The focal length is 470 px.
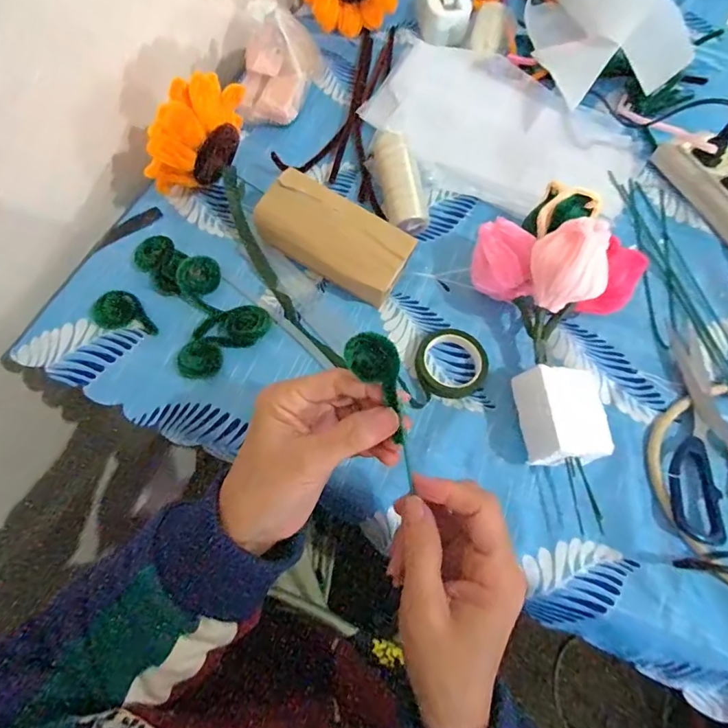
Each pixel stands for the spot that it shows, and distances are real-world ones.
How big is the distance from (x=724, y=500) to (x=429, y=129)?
0.422 m

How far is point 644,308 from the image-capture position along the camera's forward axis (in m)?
0.437

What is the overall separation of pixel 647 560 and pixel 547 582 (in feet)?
0.232

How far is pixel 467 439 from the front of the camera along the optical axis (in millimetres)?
375

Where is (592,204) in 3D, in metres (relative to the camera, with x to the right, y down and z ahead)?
(0.197, -0.140, 0.402)

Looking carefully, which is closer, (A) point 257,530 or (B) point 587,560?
(A) point 257,530

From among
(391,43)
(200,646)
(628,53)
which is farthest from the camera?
(391,43)

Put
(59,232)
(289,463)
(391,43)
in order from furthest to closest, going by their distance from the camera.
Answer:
1. (391,43)
2. (59,232)
3. (289,463)

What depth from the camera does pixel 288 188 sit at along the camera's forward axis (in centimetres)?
38.8

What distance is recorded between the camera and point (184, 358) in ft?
1.238

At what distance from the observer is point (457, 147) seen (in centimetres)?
49.0

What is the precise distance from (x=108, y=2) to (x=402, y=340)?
0.377 meters

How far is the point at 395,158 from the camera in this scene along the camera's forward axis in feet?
1.410

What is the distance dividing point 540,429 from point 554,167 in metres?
0.301

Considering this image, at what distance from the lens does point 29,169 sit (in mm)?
365

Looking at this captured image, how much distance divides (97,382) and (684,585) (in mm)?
450

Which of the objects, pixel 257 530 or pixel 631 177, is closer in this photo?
pixel 257 530

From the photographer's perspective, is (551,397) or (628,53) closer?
(551,397)

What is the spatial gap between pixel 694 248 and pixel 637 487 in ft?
0.841

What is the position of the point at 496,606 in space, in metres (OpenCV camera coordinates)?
(0.063, 0.115, 0.239)

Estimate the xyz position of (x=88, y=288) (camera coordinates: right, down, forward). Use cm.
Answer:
(-24.3, -6.8, 40.0)

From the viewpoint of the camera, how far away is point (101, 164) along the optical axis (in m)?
0.422

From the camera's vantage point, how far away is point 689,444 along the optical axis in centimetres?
38.0
